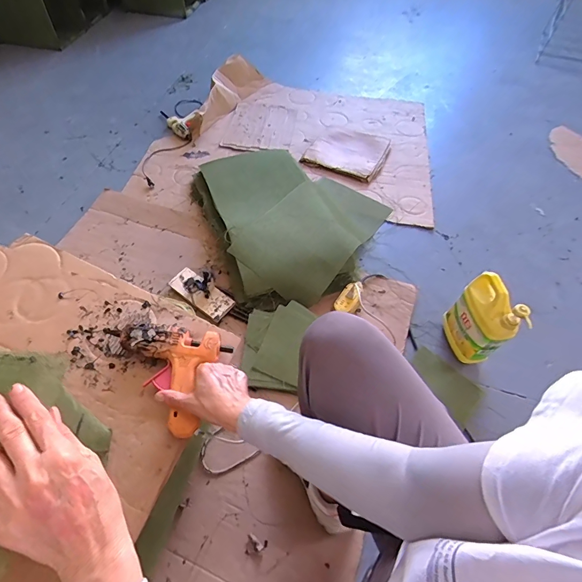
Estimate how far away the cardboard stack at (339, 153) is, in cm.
143.1
